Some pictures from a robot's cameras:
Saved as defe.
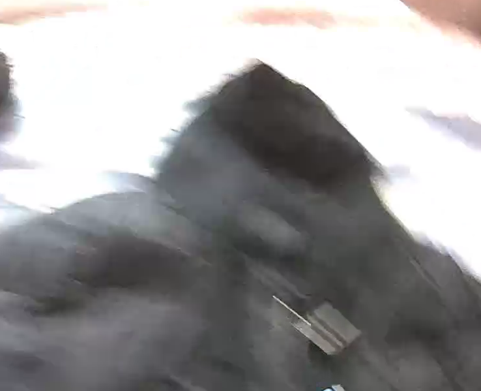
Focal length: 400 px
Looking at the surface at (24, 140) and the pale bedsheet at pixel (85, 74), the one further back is the pale bedsheet at pixel (85, 74).
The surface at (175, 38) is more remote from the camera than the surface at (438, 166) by 19 centimeters.
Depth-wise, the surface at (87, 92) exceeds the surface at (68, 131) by 8 centimeters.
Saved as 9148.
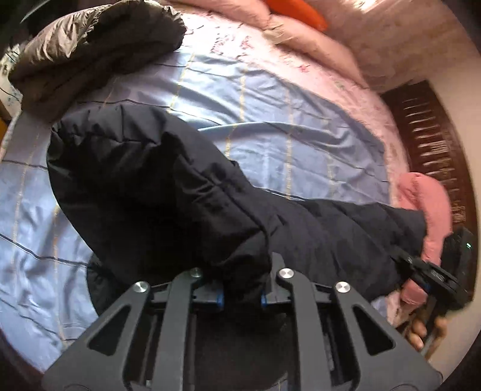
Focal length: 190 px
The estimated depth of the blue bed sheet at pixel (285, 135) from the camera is 46 centimeters.
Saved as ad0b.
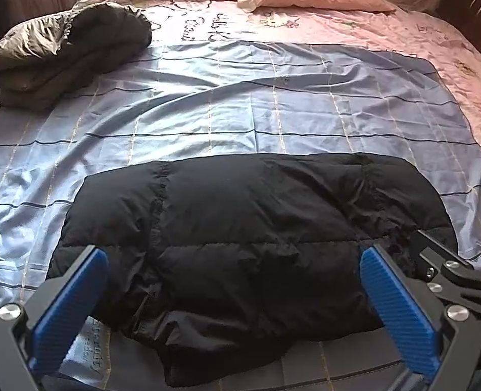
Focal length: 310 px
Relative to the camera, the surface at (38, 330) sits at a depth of 8 centimeters.
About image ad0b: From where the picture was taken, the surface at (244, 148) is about 64 centimeters away.
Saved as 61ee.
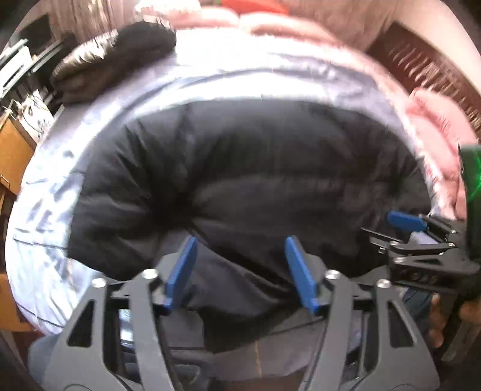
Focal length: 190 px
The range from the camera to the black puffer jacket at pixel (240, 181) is 20 centimeters.
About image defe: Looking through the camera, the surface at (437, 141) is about 68 centimeters away.
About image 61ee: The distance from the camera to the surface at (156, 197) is 19 centimeters.
